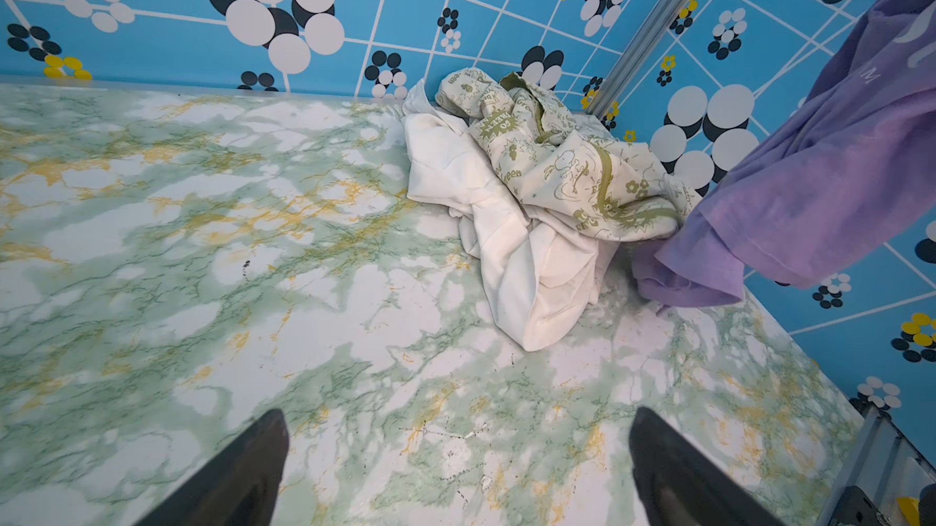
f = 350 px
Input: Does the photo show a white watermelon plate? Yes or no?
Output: no
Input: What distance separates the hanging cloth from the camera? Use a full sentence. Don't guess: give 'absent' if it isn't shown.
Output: The camera is separated from the hanging cloth by 30.1 cm.
